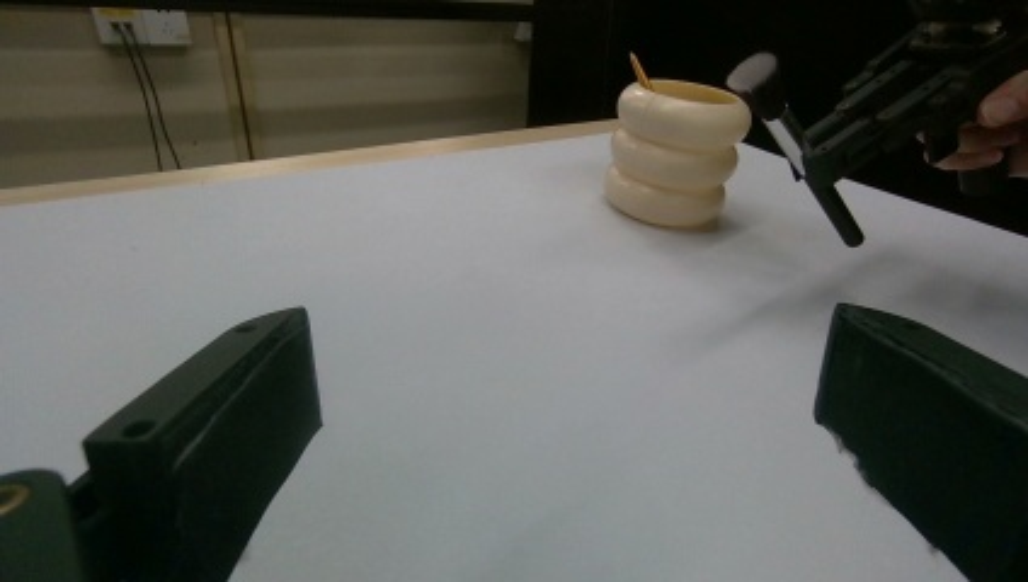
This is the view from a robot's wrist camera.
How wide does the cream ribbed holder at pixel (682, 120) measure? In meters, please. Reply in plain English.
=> The estimated width of the cream ribbed holder at pixel (682, 120) is 0.097 m.
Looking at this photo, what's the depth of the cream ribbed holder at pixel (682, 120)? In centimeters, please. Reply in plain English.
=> Along the camera's viewing axis, the cream ribbed holder at pixel (682, 120) is 37.6 cm out.
